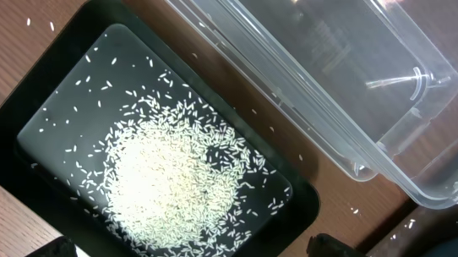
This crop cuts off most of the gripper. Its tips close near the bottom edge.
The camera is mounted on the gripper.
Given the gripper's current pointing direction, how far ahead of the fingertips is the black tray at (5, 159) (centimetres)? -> ~16.1cm
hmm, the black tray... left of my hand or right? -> left
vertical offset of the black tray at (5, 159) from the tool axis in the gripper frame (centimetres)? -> down by 4.9cm
